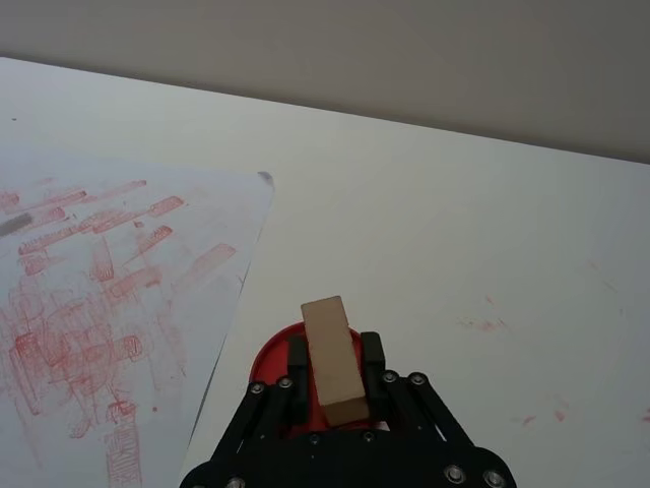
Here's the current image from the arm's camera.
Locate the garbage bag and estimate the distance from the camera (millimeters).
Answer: not found
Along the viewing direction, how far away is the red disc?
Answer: 187mm
